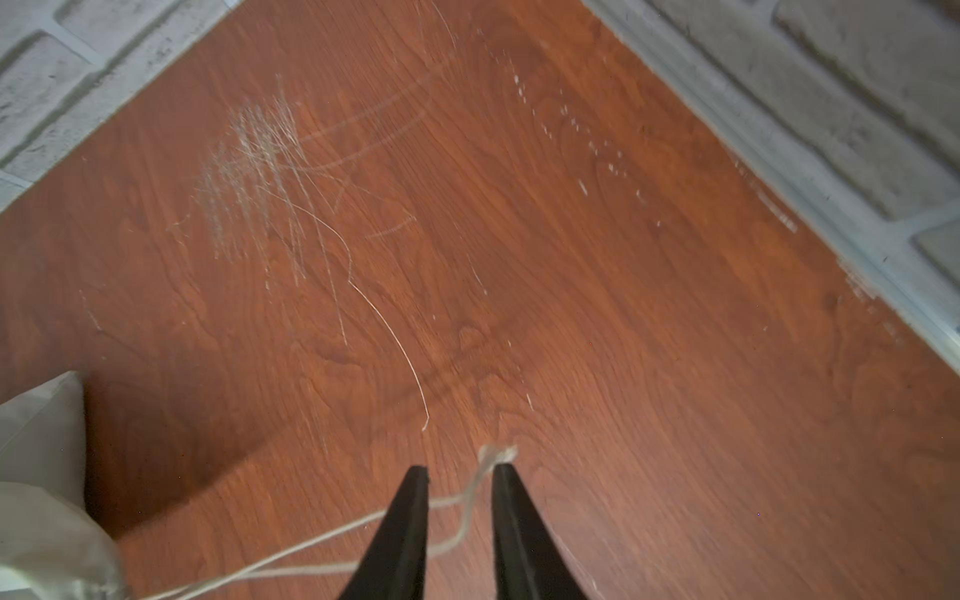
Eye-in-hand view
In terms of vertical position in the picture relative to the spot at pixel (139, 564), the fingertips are further up.
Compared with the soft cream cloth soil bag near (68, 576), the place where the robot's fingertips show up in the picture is higher.
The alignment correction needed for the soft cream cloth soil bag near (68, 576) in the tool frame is 23.9 cm left and 14.5 cm down.
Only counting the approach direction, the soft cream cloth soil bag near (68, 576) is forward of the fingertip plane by 4.6 cm.
